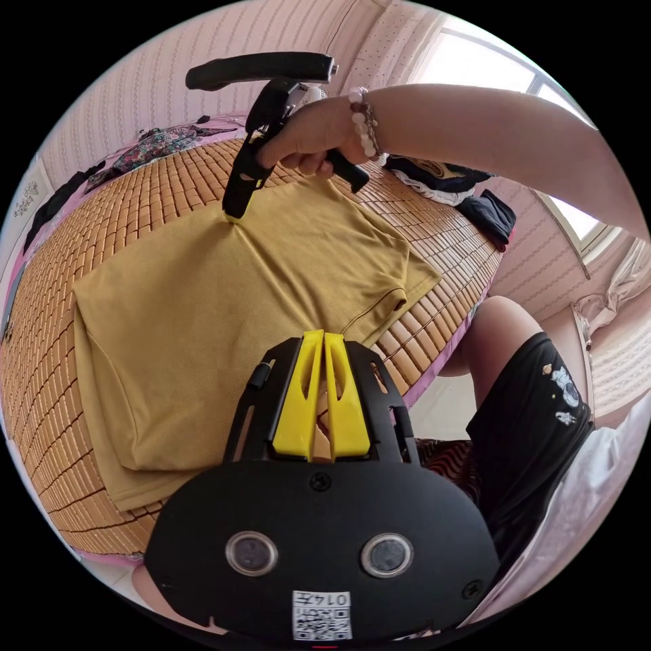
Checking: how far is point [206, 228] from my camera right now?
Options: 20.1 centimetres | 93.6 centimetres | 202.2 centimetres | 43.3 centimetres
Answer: 20.1 centimetres
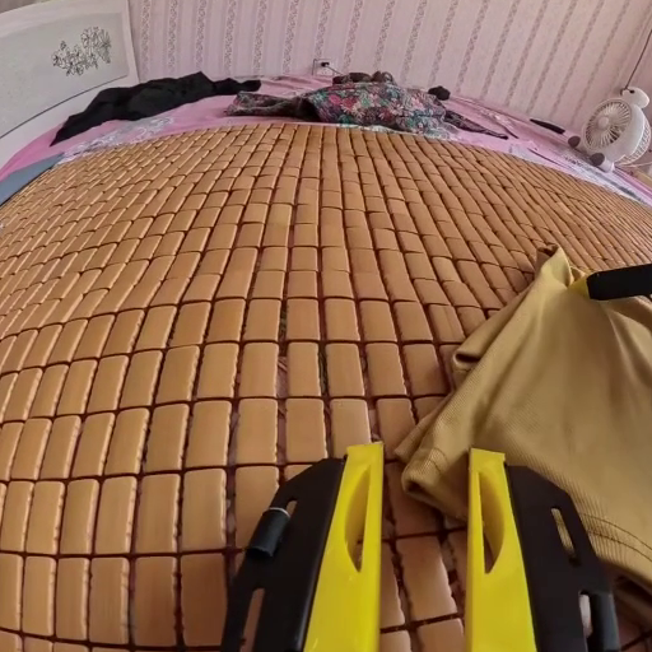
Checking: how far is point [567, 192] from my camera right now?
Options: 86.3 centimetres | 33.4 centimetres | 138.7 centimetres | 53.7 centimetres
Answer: 53.7 centimetres
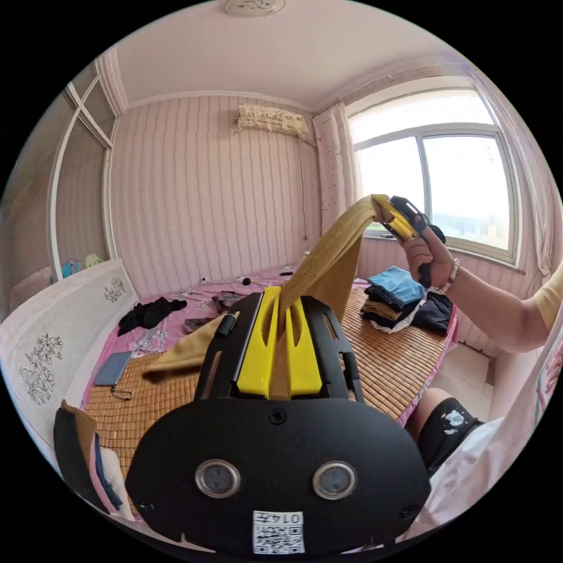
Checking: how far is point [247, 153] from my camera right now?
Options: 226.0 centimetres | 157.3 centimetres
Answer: 157.3 centimetres
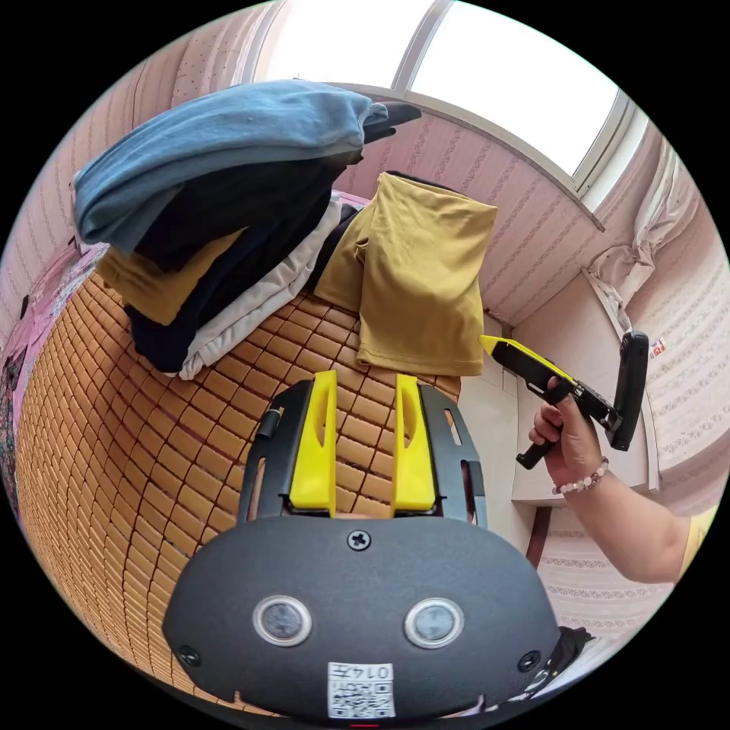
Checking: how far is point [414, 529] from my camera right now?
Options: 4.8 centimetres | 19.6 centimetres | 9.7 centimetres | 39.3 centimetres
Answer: 4.8 centimetres
